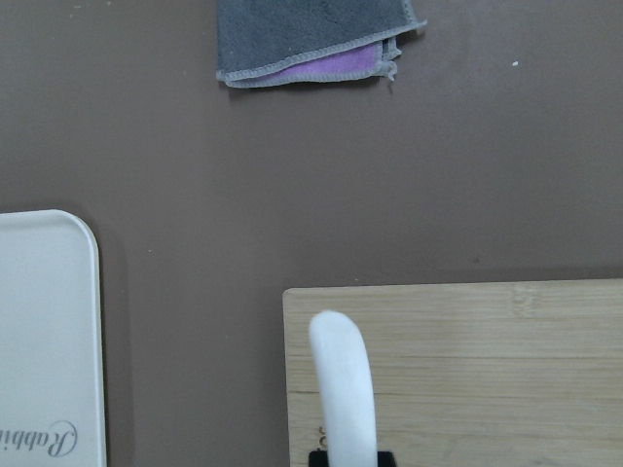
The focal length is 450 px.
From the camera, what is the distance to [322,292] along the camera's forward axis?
0.931ft

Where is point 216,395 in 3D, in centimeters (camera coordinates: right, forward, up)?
(-6.7, 31.4, -11.4)

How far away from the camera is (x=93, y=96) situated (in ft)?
1.112

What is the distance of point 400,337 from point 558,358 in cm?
8.8

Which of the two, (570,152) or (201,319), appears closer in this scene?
(570,152)

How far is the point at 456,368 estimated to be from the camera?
0.265 m

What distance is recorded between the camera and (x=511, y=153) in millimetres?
276

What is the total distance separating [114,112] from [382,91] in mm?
197

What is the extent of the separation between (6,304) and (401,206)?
311 millimetres

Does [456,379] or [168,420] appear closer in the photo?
[456,379]

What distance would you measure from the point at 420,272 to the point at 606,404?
12.3 centimetres

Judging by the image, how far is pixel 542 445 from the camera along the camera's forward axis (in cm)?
25.4

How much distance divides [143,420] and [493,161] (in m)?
0.299

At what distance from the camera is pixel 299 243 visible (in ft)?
0.997

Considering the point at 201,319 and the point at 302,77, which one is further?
the point at 201,319

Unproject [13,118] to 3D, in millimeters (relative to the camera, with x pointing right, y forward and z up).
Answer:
(-237, 354, 90)

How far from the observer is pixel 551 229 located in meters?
0.271

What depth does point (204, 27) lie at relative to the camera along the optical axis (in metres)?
0.321

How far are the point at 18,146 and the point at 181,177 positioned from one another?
14.4cm

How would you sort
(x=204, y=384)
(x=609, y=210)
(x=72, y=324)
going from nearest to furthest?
(x=609, y=210) → (x=204, y=384) → (x=72, y=324)

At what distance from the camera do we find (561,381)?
9.95 inches

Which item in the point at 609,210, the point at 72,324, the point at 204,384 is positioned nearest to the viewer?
the point at 609,210

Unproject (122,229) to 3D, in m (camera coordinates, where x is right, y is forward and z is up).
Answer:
(-0.140, 0.332, 0.002)
